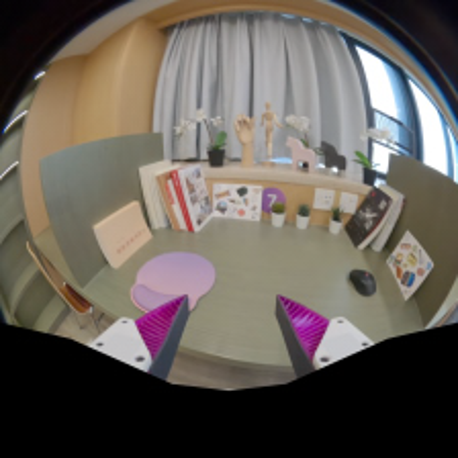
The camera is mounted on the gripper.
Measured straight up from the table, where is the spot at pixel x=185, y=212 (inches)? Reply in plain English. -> It's 3.3 inches up.
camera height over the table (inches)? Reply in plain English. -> The camera is at 13.3 inches.
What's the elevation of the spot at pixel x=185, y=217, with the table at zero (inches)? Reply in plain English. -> Its height is 2.4 inches.
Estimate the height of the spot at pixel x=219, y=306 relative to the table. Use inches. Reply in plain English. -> Its height is 0.0 inches.
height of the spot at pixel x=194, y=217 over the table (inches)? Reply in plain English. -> Its height is 2.5 inches.
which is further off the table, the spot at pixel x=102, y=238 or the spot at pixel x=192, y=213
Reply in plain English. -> It's the spot at pixel x=102, y=238.
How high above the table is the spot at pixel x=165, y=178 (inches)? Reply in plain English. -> It's 8.3 inches up.
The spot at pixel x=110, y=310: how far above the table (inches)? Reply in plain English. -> It's 0.0 inches up.
